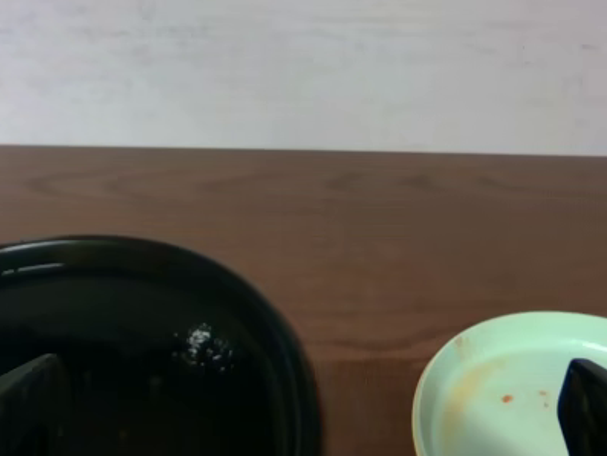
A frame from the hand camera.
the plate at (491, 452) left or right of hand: Right.
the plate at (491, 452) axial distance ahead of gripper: 4.4 inches.
